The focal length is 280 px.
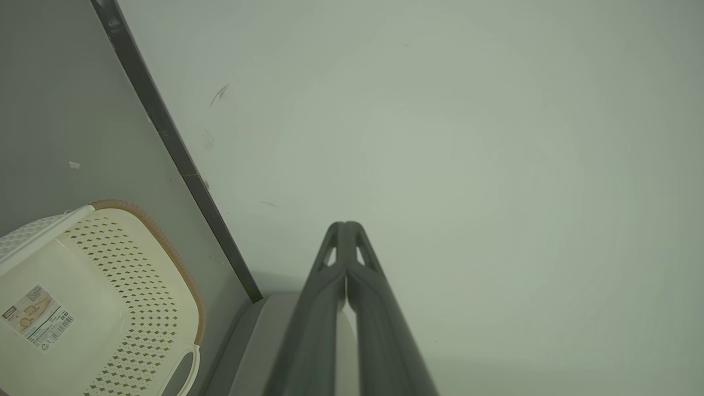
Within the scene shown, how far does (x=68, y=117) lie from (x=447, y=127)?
601 mm

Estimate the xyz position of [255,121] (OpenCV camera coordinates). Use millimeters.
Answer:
(-185, -147, 526)

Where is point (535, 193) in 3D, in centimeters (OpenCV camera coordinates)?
(35.7, -0.8, 53.0)

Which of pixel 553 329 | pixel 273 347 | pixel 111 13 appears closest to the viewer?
pixel 111 13

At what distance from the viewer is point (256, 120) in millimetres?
524

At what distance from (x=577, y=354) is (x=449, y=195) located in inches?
27.99

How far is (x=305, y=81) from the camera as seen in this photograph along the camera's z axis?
1.541 ft

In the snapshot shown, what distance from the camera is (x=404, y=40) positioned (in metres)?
0.413

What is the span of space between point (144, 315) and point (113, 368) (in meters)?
0.082

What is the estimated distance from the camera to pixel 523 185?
20.61 inches

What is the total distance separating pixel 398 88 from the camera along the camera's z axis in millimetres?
456

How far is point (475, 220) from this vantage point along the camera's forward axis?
597 millimetres

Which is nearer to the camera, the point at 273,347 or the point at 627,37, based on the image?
the point at 627,37

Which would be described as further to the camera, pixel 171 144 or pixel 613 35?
pixel 171 144

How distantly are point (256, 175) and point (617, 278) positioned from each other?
0.861m

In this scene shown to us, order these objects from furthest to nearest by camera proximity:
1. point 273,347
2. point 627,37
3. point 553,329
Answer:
point 553,329
point 273,347
point 627,37

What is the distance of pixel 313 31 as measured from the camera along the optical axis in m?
0.421

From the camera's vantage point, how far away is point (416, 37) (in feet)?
1.337

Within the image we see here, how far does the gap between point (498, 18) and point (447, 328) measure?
31.18 inches

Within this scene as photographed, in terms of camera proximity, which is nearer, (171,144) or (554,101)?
(554,101)

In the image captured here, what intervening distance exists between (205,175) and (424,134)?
1.593 ft

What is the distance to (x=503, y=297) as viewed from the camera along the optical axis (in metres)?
0.724

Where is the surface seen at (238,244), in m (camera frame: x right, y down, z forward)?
(-0.309, 0.130, 0.756)
